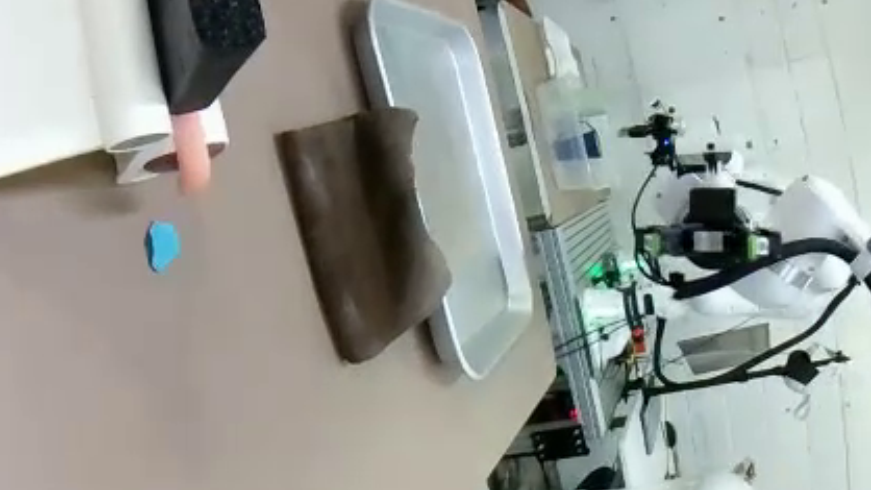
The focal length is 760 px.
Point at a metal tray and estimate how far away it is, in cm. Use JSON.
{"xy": [424, 65], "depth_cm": 75.3}
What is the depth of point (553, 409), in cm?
205.4
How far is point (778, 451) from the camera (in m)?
3.552
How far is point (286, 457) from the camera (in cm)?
44.5
